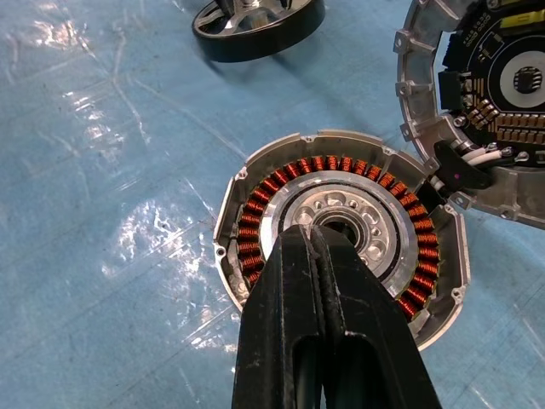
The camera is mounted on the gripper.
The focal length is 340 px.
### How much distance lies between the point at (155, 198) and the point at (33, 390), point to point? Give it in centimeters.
My estimate is 8.9 centimeters.

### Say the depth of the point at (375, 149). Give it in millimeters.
Approximately 149 millimeters.

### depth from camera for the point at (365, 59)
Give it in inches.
8.9 inches, roughly.

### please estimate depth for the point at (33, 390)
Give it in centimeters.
Estimated at 12.4 centimeters.

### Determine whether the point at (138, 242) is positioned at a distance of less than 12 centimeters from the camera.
Nope.

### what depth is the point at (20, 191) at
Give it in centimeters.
Around 16.9 centimeters.

